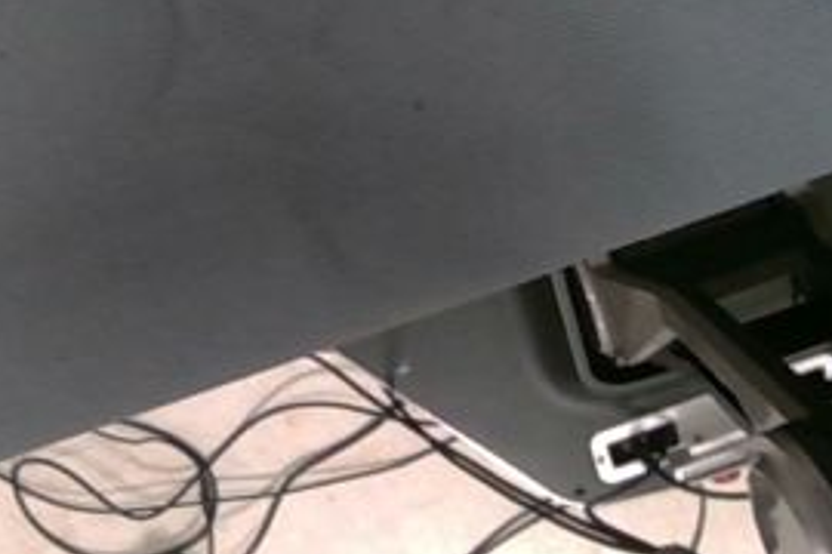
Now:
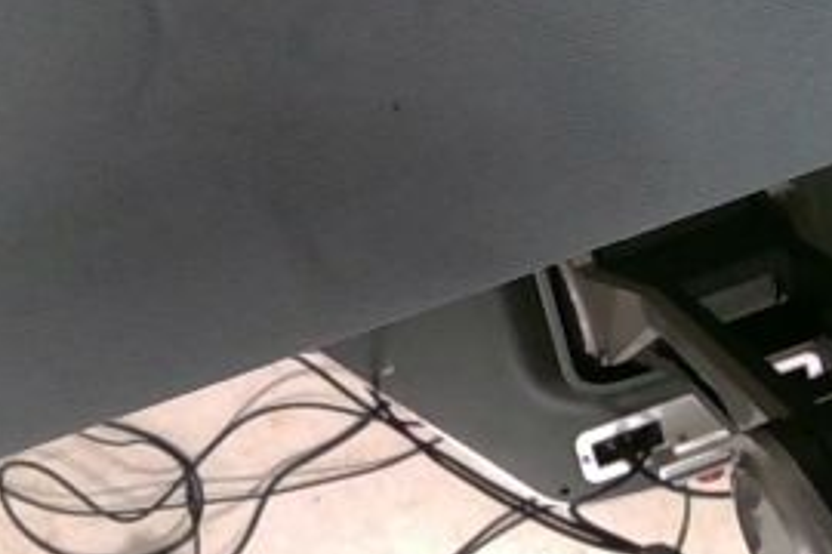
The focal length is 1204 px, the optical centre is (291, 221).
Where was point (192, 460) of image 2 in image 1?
[207, 458]
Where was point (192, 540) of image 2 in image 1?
[206, 538]
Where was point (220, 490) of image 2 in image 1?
[234, 489]
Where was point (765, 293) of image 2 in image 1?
[783, 294]
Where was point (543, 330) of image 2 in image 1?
[559, 330]
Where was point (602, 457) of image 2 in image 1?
[617, 457]
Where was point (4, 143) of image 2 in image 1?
[27, 140]
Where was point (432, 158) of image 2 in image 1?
[454, 156]
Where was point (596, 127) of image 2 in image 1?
[618, 126]
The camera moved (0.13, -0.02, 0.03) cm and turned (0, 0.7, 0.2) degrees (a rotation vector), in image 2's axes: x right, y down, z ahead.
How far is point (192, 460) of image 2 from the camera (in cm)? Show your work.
Same point in image 1: (207, 458)
Lens distortion: small
With the camera's turn undone = (207, 458) rotated by (0, -0.7, -0.2) degrees = (193, 459)
Shift in x = 193 - 192 = 1 px, too small to triangulate
Estimated depth ~ 126.0 cm
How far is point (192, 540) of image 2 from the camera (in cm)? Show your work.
Same point in image 1: (206, 538)
Lens distortion: small
With the camera's turn undone = (206, 538) rotated by (0, -0.7, -0.2) degrees = (192, 539)
Shift in y = 539 - 540 = -1 px, too small to triangulate
Estimated depth ~ 131.1 cm
